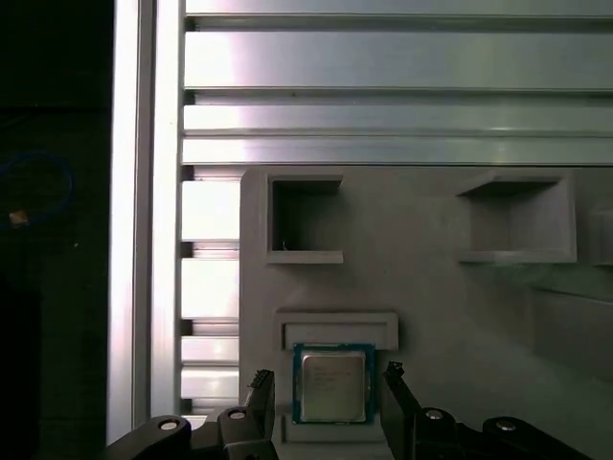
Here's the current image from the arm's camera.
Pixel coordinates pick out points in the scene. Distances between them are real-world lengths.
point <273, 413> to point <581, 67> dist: 23.0 cm.
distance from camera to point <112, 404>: 19.3 cm.
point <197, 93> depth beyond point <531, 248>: 3.1 cm.
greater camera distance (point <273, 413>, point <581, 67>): Point <581, 67>.
